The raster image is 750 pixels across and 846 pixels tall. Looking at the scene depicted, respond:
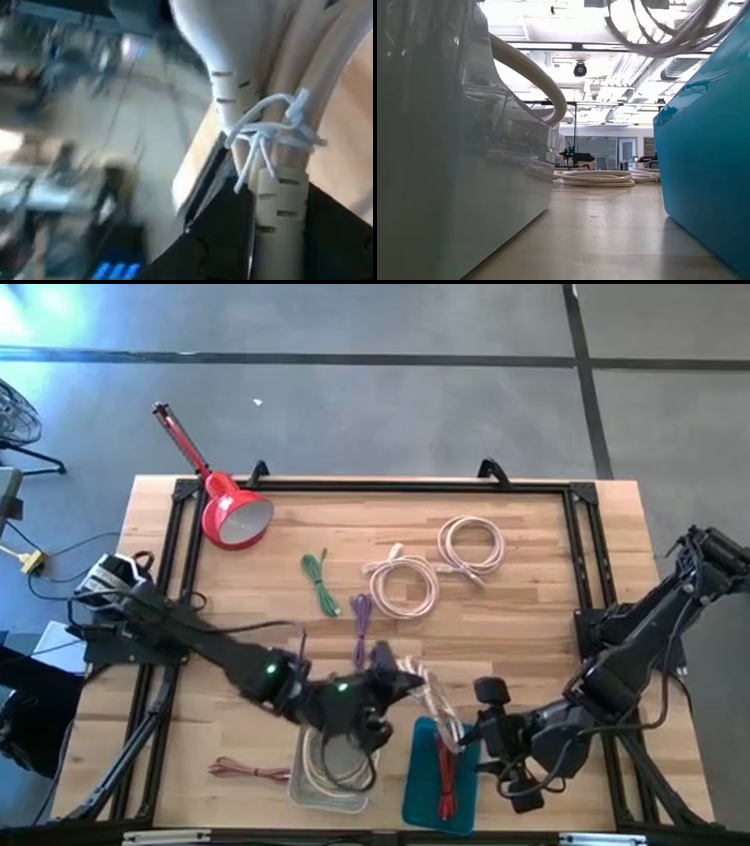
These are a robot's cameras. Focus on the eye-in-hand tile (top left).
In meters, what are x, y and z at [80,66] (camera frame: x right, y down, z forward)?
(-1.168, -0.827, 4.956)

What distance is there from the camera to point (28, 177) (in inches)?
176.47

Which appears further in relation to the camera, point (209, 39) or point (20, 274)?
point (20, 274)

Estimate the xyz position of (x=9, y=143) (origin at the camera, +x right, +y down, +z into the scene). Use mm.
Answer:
(-1777, 28, 4585)

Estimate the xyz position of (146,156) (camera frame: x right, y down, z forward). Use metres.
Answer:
(-0.346, 0.146, 3.967)

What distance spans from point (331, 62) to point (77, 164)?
4796 millimetres

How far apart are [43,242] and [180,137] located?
1657 millimetres

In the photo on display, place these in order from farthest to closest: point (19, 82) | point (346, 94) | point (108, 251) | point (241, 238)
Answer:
point (19, 82), point (108, 251), point (346, 94), point (241, 238)

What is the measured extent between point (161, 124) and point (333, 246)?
12.258 ft

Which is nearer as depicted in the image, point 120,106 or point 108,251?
point 108,251

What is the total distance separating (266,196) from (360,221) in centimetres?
1.8

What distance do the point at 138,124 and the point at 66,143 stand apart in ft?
3.058

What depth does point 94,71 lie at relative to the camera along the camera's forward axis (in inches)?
196.03

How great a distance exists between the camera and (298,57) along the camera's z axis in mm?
89

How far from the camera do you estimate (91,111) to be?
4.925 meters

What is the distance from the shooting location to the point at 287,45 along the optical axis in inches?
3.52

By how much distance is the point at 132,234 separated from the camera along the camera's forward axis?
3.699 metres

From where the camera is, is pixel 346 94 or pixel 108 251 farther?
pixel 108 251

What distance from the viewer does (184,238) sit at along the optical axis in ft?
0.236

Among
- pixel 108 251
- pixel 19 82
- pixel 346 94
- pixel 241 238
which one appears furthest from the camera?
pixel 19 82

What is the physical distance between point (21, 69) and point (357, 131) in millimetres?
4765

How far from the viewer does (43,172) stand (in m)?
4.546

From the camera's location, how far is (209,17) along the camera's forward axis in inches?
3.34
